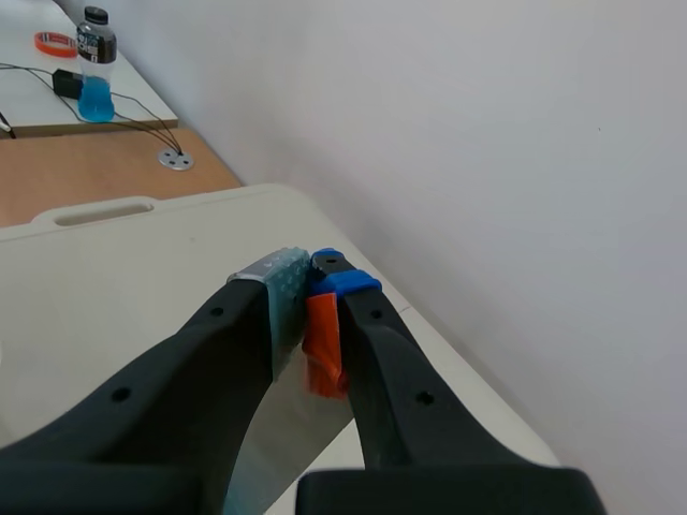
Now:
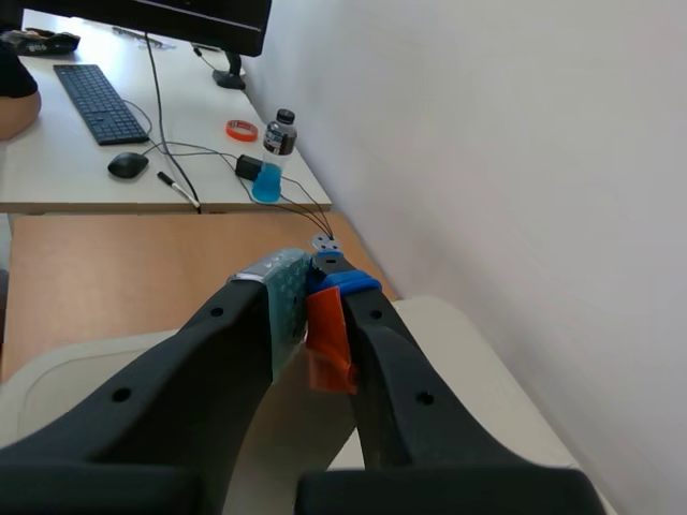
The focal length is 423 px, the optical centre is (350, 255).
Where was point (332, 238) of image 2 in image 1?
[181, 153]
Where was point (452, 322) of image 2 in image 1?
[292, 203]
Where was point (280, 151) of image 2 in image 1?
[99, 59]
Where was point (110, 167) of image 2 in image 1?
out of view
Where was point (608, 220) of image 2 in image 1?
[421, 86]
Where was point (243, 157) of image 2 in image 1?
[59, 72]
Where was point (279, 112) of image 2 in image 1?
[87, 10]
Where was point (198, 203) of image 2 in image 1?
[8, 127]
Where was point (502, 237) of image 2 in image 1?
[339, 122]
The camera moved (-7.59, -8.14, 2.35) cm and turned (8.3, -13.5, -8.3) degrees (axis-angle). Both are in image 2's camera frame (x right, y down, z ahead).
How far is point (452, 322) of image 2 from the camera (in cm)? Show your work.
Match in image 1: (292, 203)
Lens distortion: small
Corrected for the turn = (292, 203) rotated by (-8.3, 13.5, 8.3) degrees = (396, 264)
Parallax in y = 264 − 322 = -58 px
Pixels from centre = 264 − 255 = 9 px
Depth = (focal length × move down − pixels from centre × move ahead) / parallax = (423 × (-8.14) − 9 × 2.35) / (-58) = (-3443.22 − 21.15) / (-58) = -3464.37 / (-58) = 59.7 cm
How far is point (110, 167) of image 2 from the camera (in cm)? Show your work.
Match in image 1: out of view, so can't triangulate
Depth ≈ 89.3 cm
